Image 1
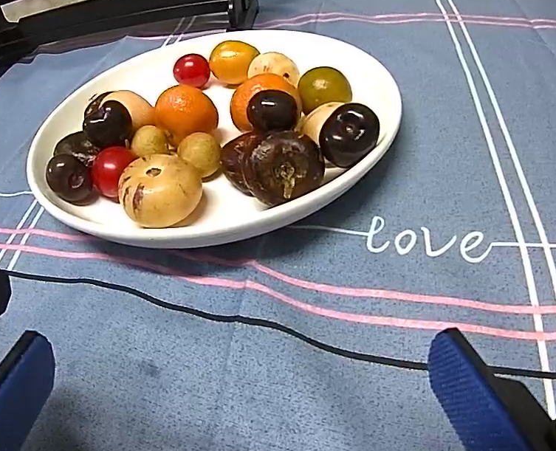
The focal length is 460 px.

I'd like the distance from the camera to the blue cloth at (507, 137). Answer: 27 cm
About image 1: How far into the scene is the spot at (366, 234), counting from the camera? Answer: 24 cm
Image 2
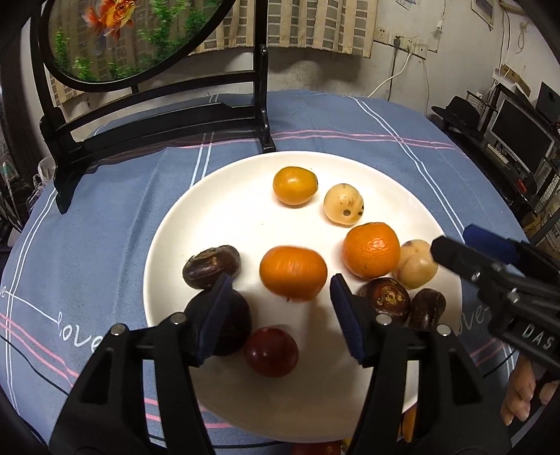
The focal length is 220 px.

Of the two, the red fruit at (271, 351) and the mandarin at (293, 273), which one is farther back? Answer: The mandarin
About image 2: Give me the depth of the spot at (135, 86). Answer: 19 cm
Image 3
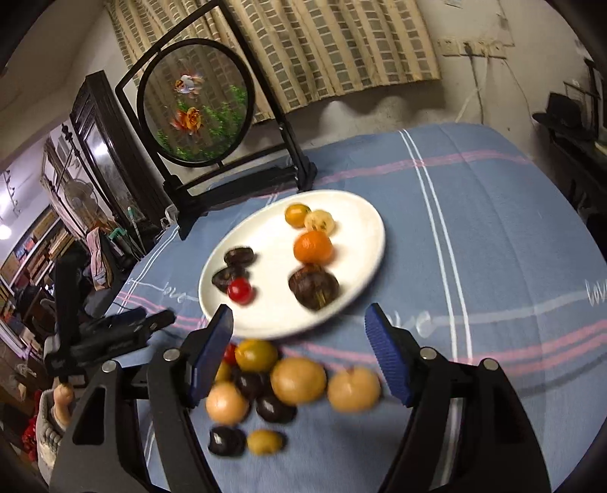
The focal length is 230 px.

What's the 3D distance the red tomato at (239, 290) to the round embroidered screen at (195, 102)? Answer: 39 cm
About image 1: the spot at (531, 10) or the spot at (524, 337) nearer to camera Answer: The spot at (524, 337)
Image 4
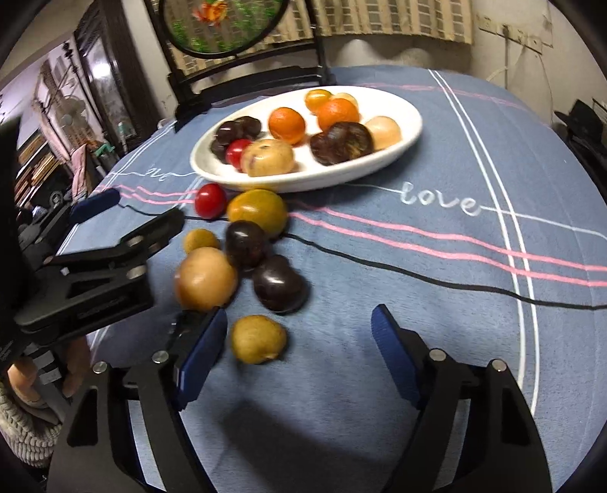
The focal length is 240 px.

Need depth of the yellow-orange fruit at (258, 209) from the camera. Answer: 15 cm
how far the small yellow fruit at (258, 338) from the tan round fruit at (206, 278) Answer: 5 cm
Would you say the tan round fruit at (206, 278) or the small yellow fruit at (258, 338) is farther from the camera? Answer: The tan round fruit
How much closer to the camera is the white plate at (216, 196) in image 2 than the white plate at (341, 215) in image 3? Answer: 13 cm
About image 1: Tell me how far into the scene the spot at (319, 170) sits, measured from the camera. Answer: 23 cm
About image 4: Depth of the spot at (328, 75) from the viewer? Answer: 35 cm
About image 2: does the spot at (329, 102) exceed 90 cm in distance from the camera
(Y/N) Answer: N
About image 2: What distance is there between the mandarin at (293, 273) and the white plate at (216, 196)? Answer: 11 cm
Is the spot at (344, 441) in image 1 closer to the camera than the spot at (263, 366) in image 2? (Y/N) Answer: N
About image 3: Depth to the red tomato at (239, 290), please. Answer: 27 cm
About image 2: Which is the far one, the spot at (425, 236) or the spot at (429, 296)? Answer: The spot at (425, 236)
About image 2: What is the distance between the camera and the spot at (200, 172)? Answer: 26 cm
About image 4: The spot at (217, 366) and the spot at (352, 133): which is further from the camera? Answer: The spot at (352, 133)
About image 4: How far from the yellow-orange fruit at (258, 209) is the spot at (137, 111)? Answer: 163 cm
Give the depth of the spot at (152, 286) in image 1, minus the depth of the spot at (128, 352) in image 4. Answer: 10 cm
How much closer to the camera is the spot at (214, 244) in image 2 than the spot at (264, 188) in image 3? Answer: 32 cm
